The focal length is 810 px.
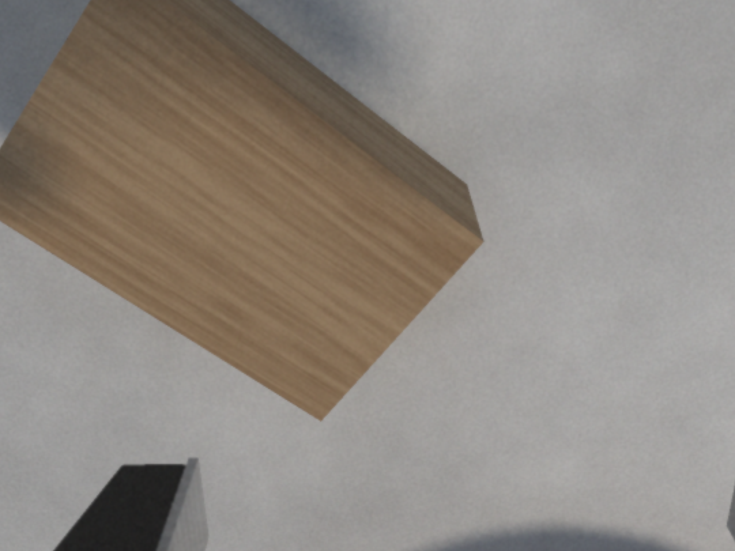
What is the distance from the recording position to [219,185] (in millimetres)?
139

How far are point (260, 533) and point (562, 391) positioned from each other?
8.7cm

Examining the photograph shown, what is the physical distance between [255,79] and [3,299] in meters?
0.091

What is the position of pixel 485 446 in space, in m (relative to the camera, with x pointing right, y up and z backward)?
(0.029, -0.043, -0.201)

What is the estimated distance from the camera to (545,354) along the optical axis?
0.189m

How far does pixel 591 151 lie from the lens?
0.168 m

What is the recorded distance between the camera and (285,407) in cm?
19.6

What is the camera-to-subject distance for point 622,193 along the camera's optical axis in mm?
171

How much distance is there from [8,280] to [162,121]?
0.235 ft

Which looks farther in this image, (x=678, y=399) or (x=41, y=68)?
(x=678, y=399)

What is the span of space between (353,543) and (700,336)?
0.339ft

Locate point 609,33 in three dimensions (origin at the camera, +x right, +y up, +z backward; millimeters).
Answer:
(48, 48, -157)

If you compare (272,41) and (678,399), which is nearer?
(272,41)

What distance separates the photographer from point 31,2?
6.19 inches

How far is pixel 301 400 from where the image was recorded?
0.518 ft

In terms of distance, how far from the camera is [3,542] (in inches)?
8.49
